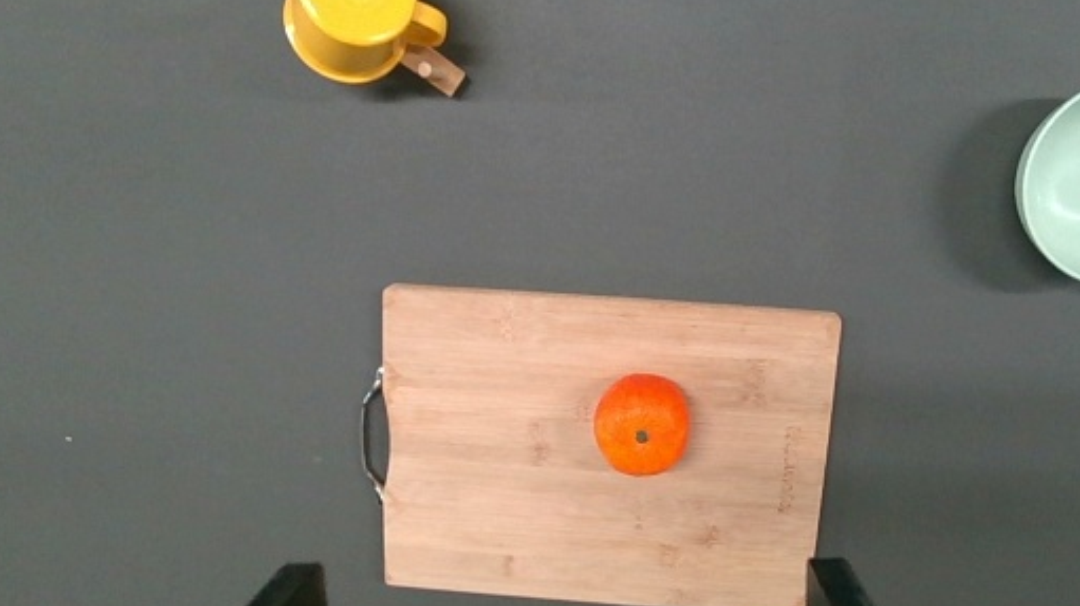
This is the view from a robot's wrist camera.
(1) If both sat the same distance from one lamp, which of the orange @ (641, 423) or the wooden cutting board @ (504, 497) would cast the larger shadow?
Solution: the wooden cutting board
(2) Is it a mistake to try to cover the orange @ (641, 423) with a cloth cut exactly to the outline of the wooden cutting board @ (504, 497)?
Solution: no
